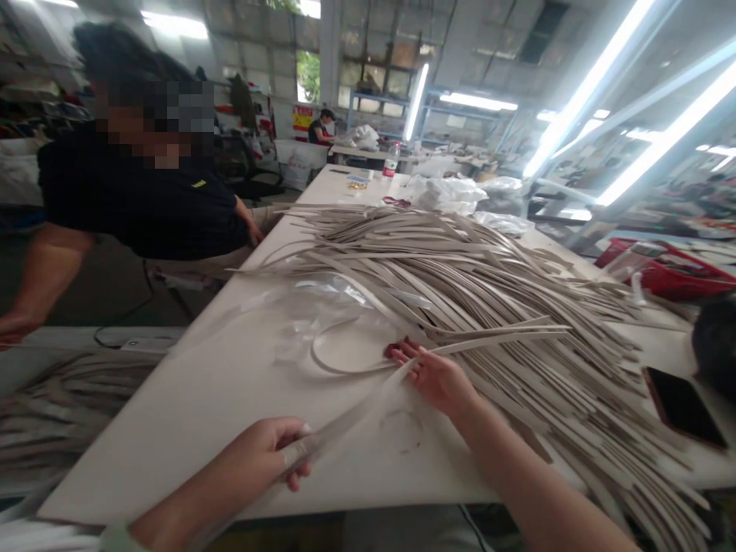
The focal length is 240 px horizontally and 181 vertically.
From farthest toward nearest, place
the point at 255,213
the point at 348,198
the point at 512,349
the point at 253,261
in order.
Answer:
the point at 348,198 > the point at 255,213 > the point at 253,261 > the point at 512,349

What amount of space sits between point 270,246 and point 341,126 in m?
8.10

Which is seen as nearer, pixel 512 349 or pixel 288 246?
pixel 512 349

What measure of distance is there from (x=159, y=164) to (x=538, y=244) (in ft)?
4.47

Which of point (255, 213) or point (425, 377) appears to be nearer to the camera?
point (425, 377)

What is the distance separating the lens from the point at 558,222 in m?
1.55

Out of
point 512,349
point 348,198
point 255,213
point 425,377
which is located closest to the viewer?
point 425,377

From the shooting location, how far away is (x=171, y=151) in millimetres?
589

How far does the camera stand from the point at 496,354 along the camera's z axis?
1.412 ft

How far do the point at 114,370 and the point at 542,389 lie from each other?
41.44 inches

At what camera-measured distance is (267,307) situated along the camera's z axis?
1.674 ft

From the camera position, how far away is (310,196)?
1212 millimetres

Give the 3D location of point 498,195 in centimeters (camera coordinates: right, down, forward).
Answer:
(67.5, -55.4, 122.6)

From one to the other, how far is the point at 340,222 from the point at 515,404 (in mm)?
870

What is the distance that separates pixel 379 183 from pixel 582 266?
4.631ft

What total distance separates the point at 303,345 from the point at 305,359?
0.03m

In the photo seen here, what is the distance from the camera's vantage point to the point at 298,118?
20.887 ft

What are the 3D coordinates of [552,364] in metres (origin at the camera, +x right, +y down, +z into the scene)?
(0.336, 0.214, 0.420)

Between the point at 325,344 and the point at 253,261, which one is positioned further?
the point at 253,261

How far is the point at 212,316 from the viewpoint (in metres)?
0.47

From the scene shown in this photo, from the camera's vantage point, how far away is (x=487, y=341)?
1.460 ft

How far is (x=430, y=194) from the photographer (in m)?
1.04

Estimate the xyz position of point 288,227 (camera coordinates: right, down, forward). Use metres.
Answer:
(-0.285, -0.229, 0.880)
